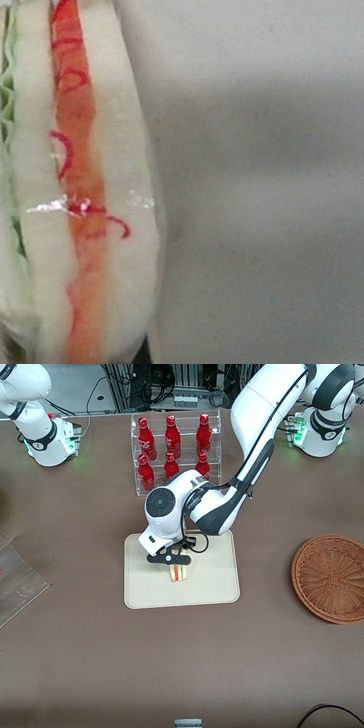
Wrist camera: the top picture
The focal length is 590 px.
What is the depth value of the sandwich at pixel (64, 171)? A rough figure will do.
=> 15 cm
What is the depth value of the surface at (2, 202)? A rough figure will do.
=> 15 cm
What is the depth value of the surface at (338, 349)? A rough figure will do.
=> 23 cm
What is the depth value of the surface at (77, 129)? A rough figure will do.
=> 15 cm
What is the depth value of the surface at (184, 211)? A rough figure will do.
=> 21 cm
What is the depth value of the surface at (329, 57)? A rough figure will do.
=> 20 cm
